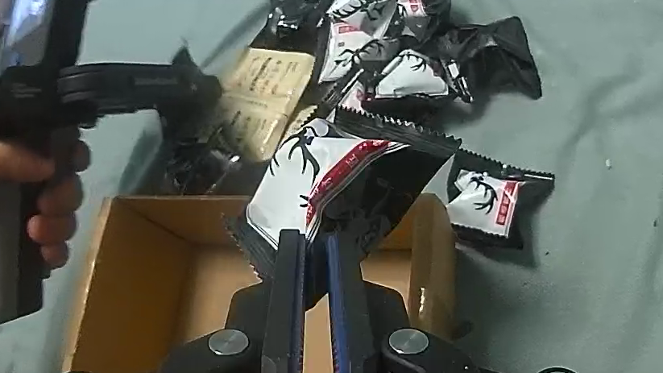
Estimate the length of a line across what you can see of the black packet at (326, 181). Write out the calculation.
Actual size ~ 4.2 cm
Edges: (280, 144), (389, 232)
Size in pixels = sqrt((389 - 280)**2 + (232 - 144)**2) = 140 px
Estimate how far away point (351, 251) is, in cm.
11.1
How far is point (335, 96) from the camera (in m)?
0.300
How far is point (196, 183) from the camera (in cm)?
31.3
